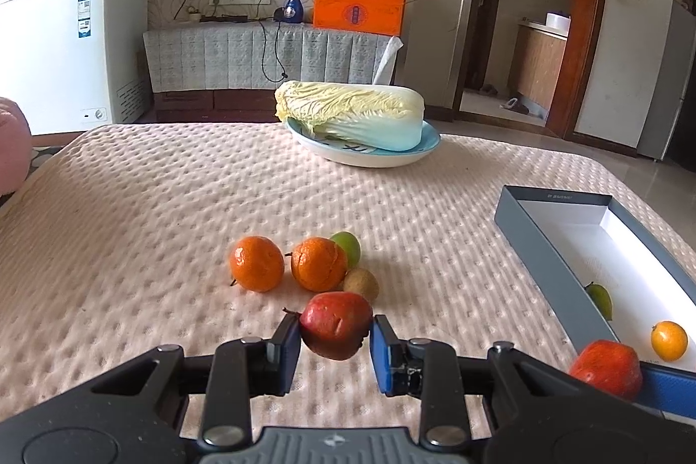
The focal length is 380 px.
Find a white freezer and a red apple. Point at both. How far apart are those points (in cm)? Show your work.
White freezer: pixel (60, 46), depth ≈ 119.9 cm
Red apple: pixel (336, 331), depth ≈ 13.9 cm
Difference in the image plane ≈ 153.4 cm
Depth difference = 119.9 - 13.9 = 106.0 cm
Total distance = √(difference in the image plane² + depth difference²) = √(153.4² + 106.0²) = 186.5 cm
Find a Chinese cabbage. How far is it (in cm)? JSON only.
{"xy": [352, 114], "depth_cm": 44.5}
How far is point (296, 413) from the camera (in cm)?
19.0
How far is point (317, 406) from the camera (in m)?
0.196
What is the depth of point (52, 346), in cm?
19.3
